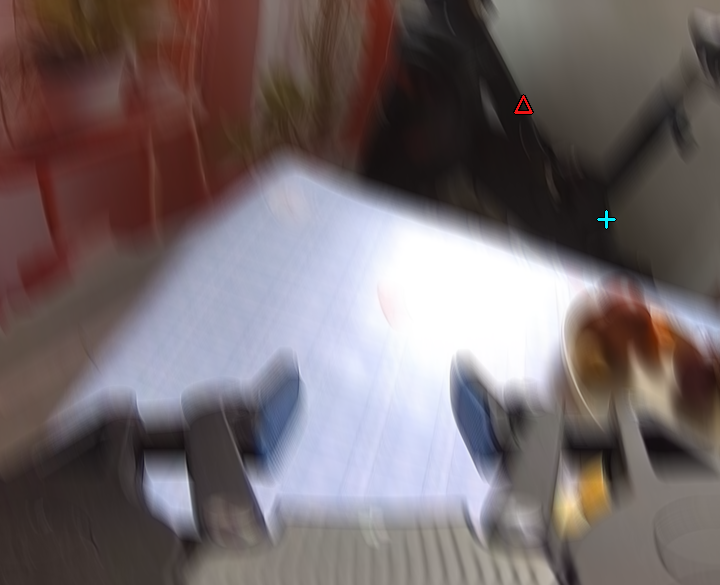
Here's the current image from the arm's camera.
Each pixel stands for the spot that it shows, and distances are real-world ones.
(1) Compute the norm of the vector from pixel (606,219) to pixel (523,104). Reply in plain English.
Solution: They're about 321 millimetres apart.
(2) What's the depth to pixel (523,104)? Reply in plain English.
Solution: 970 millimetres.
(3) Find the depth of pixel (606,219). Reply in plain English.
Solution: Roughly 1003 millimetres.
